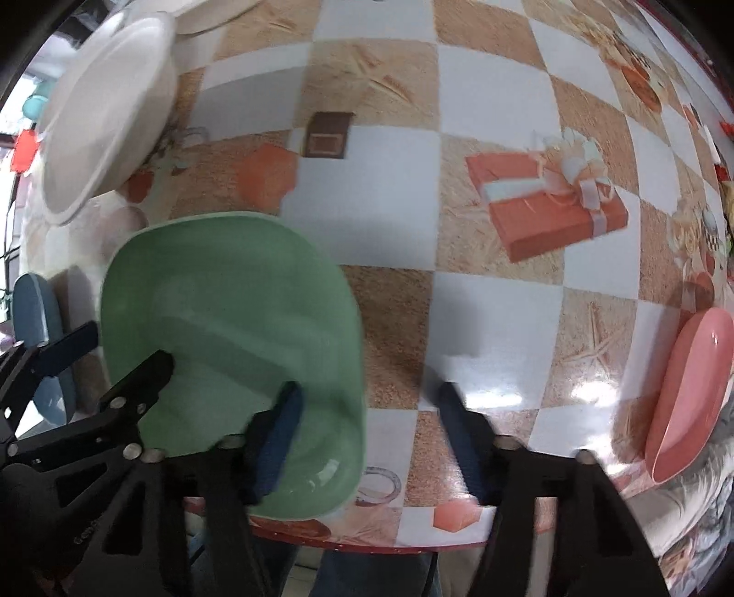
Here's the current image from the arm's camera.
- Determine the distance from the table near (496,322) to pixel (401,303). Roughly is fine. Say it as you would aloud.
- four centimetres
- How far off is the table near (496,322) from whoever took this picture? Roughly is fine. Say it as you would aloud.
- twelve centimetres
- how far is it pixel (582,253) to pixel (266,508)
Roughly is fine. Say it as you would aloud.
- twenty-one centimetres
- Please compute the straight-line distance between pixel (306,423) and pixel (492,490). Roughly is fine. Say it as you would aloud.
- nine centimetres
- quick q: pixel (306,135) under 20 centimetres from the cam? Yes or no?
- yes
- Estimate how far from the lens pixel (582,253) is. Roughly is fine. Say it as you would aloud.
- eleven centimetres
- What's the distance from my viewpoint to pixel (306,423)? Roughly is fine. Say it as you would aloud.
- thirteen centimetres
